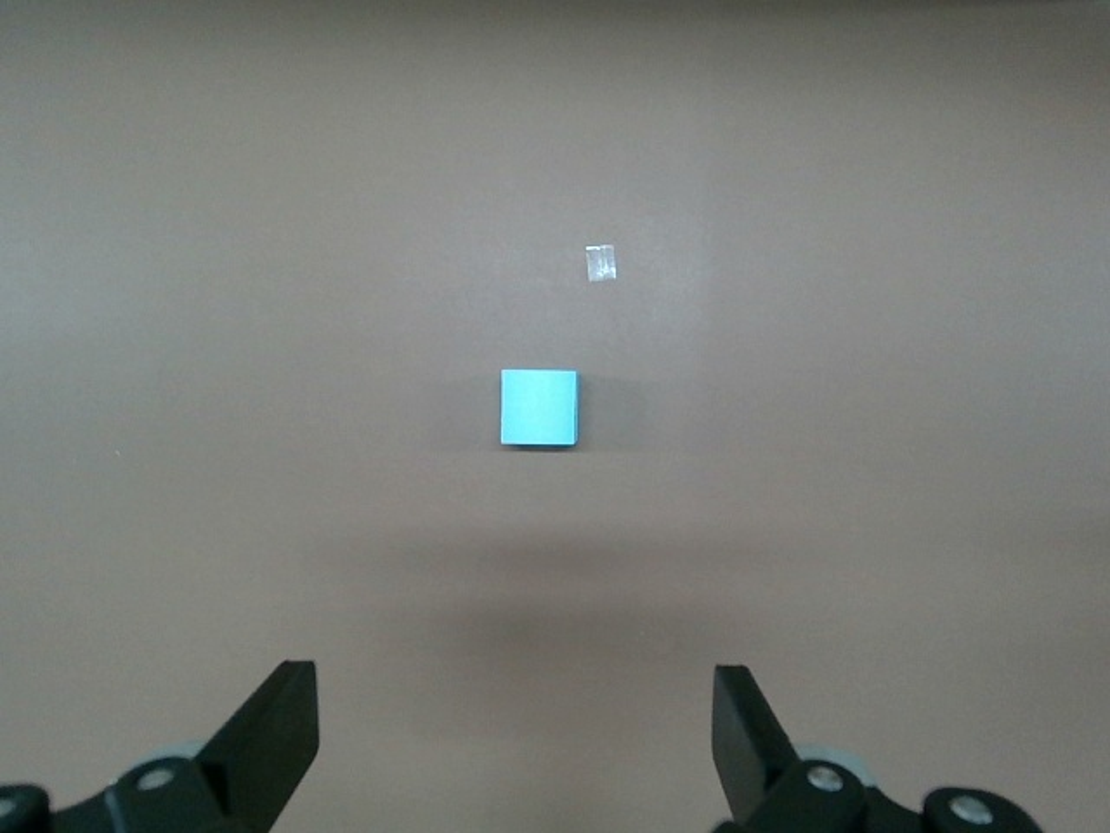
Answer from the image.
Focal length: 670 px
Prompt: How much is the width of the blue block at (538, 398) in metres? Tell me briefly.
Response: Roughly 0.059 m.

